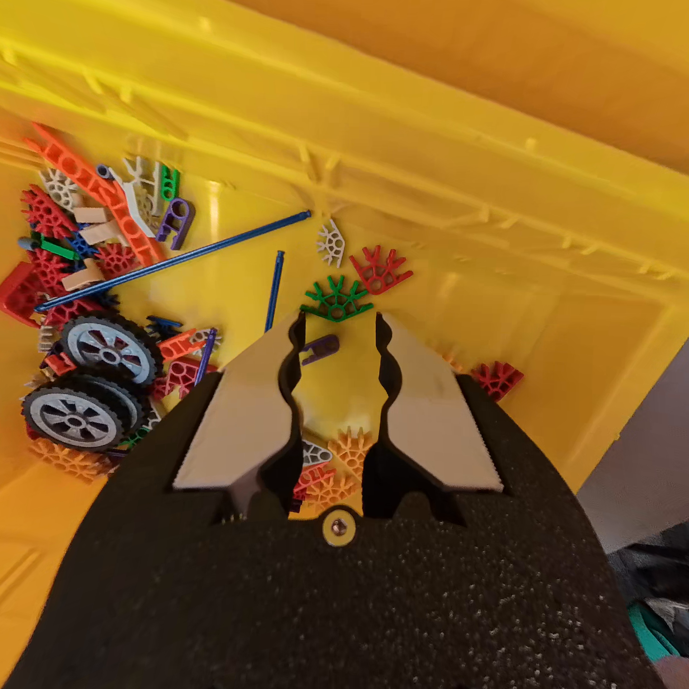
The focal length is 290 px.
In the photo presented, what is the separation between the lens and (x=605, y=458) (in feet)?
0.633

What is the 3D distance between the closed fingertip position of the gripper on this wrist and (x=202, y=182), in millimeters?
90

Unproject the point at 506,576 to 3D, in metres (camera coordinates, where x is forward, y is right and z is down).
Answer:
(0.046, 0.026, 0.037)

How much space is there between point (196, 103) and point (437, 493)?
0.325 ft

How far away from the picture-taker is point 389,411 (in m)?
0.081

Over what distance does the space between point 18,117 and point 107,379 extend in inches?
4.44

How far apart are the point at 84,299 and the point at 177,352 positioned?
49 mm

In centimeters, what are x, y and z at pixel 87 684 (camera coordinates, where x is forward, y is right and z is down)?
(3.6, -3.2, 4.3)

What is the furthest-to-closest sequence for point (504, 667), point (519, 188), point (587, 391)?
1. point (587, 391)
2. point (519, 188)
3. point (504, 667)

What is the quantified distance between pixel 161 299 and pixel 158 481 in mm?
113

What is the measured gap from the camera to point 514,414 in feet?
0.539

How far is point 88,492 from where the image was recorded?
6.59 inches

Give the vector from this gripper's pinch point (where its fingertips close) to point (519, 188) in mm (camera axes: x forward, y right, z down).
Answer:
(-92, 37, -18)

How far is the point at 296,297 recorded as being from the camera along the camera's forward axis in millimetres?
149

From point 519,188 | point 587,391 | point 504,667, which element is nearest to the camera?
point 504,667

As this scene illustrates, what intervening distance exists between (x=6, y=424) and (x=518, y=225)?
242 mm

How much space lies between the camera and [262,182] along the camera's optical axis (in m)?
0.109

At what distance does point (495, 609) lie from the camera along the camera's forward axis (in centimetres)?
4.3

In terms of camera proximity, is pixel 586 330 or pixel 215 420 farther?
pixel 586 330

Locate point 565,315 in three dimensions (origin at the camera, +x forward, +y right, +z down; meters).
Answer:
(0.146, 0.112, -0.015)

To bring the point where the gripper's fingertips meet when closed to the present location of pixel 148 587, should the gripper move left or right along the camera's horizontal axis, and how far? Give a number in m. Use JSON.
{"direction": "left", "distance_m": 0.030}

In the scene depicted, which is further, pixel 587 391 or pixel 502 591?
pixel 587 391

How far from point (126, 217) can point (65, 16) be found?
99 mm

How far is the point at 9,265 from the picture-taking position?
130 millimetres

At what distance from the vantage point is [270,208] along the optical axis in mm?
135

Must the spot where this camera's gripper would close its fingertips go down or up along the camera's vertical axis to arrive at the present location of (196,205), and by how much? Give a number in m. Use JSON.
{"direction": "up", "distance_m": 0.050}

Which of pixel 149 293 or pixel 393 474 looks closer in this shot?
pixel 393 474
